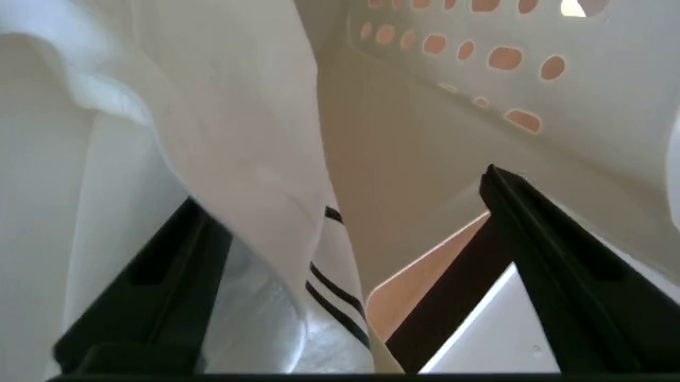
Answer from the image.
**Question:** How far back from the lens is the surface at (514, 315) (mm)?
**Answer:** 545 mm or so.

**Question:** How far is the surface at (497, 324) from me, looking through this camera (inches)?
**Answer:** 22.0 in from the camera.

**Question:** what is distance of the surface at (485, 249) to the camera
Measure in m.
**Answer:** 0.629 m, roughly.

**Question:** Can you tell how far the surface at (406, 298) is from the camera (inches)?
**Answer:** The depth is 26.7 in.

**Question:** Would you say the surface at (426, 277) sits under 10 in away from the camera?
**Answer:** No.

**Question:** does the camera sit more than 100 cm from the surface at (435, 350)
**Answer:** No.

